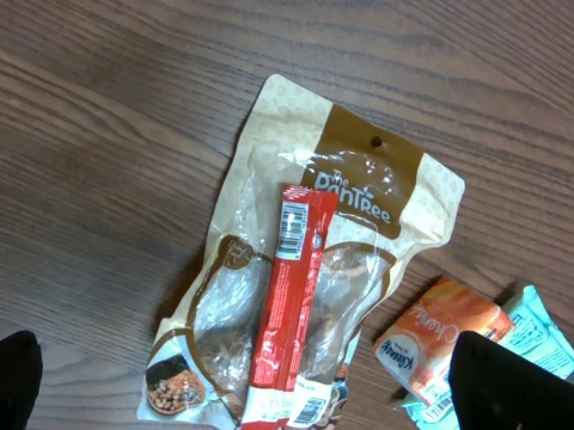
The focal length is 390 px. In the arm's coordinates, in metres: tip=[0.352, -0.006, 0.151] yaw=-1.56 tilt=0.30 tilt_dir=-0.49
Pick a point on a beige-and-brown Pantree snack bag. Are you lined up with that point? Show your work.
Beige-and-brown Pantree snack bag: pixel (311, 147)
Spot straight below the gripper: (201, 221)
Offset right in the picture ~ 0.065 m
Offset up in the picture ~ 0.047 m
Picture right, in the arm's axes = (cos(yaw), sin(yaw)) = (cos(-1.56), sin(-1.56)) = (0.011, -1.000)
Picture up, in the arm's axes = (-sin(yaw), cos(yaw)) = (1.000, 0.011)
Move = offset right * picture right + offset up * picture up = 0.065 * (0.011, -1.000) + 0.047 * (1.000, 0.011) = (0.048, -0.064) m
Goal = tip + move = (0.352, -0.006) + (0.048, -0.064) = (0.400, -0.070) m
Distance to move = sqrt(0.048**2 + (-0.064)**2) = 0.080 m
Lined up (within 0.02 m)? 0.080 >= 0.02, so no
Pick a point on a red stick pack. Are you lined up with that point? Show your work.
Red stick pack: pixel (276, 388)
Spot straight below the gripper: (201, 221)
Offset right in the picture ~ 0.043 m
Offset up in the picture ~ -0.098 m
Picture right, in the arm's axes = (cos(yaw), sin(yaw)) = (cos(-1.56), sin(-1.56)) = (0.011, -1.000)
Picture up, in the arm's axes = (-sin(yaw), cos(yaw)) = (1.000, 0.011)
Move = offset right * picture right + offset up * picture up = 0.043 * (0.011, -1.000) + (-0.098) * (1.000, 0.011) = (-0.098, -0.044) m
Goal = tip + move = (0.352, -0.006) + (-0.098, -0.044) = (0.254, -0.050) m
Distance to move = sqrt((-0.098)**2 + (-0.044)**2) = 0.107 m
Lined up (within 0.02 m)? 0.107 >= 0.02, so no
